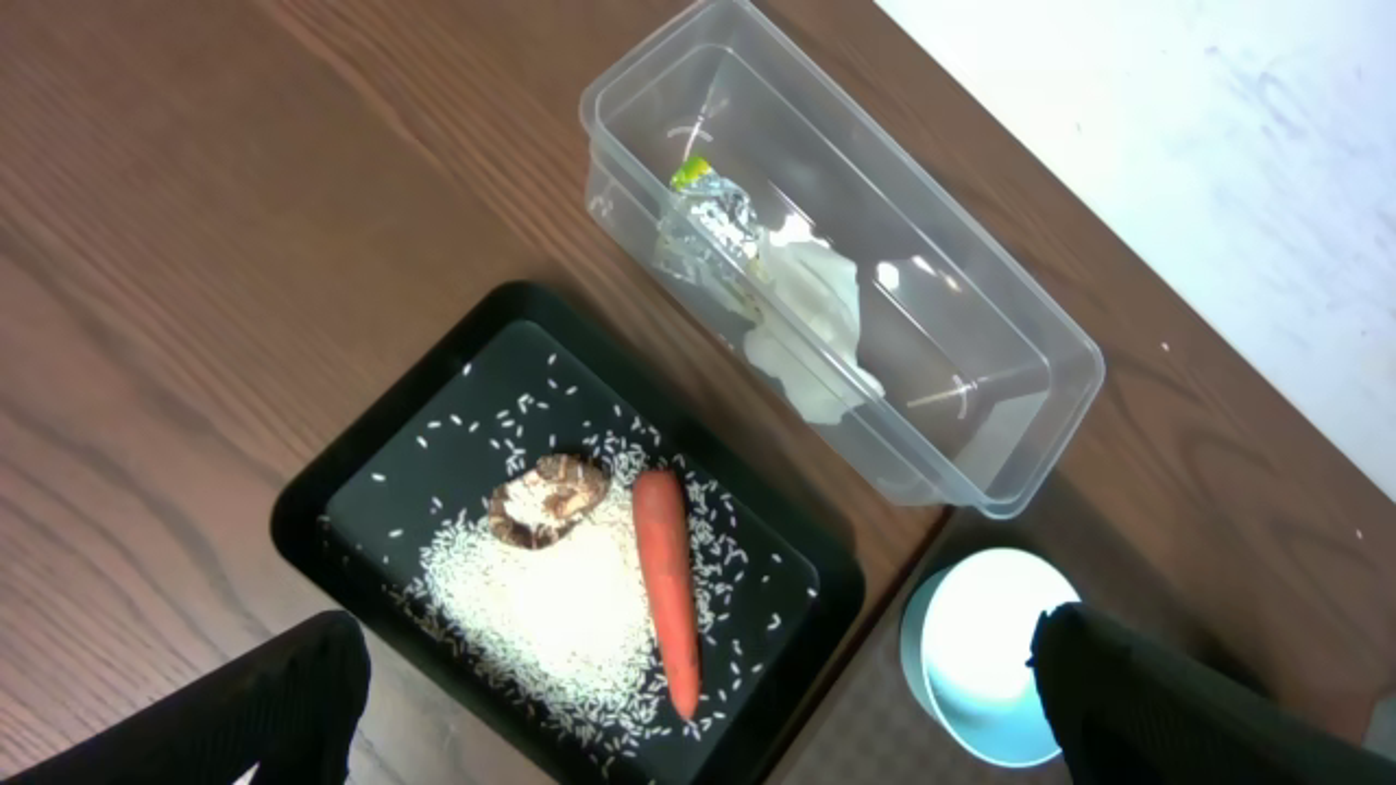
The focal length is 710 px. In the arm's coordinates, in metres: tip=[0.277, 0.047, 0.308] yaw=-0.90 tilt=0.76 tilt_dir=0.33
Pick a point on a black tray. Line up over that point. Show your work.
Black tray: pixel (341, 509)
Spot straight below the gripper: (527, 590)
Error right in the image ≈ -0.098 m
Error up in the image ≈ 0.041 m
Image right, in the arm's axes = (cos(yaw), sin(yaw)) = (cos(-0.90), sin(-0.90)) = (0.622, -0.783)
Image up, in the arm's axes = (-sin(yaw), cos(yaw)) = (0.783, 0.622)
Move = error right · image right + error up · image up = -0.098 · (0.622, -0.783) + 0.041 · (0.783, 0.622) = (-0.029, 0.102) m
Goal = tip + move = (0.277, 0.047) + (-0.029, 0.102) = (0.248, 0.149) m
Distance to move = √((-0.029)² + 0.102²) = 0.106 m
Lined up before the move (within 0.02 m)? 0.106 ≥ 0.02, so no
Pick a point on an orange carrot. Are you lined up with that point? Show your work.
Orange carrot: pixel (662, 526)
Spot straight below the gripper: (527, 590)
Error right in the image ≈ 0.069 m
Error up in the image ≈ 0.035 m
Image right, in the arm's axes = (cos(yaw), sin(yaw)) = (cos(-0.90), sin(-0.90)) = (0.622, -0.783)
Image up, in the arm's axes = (-sin(yaw), cos(yaw)) = (0.783, 0.622)
Move = error right · image right + error up · image up = 0.069 · (0.622, -0.783) + 0.035 · (0.783, 0.622) = (0.070, -0.032) m
Goal = tip + move = (0.277, 0.047) + (0.070, -0.032) = (0.347, 0.015) m
Distance to move = √(0.070² + (-0.032)²) = 0.077 m
Lined up (within 0.02 m)? 0.077 ≥ 0.02, so no
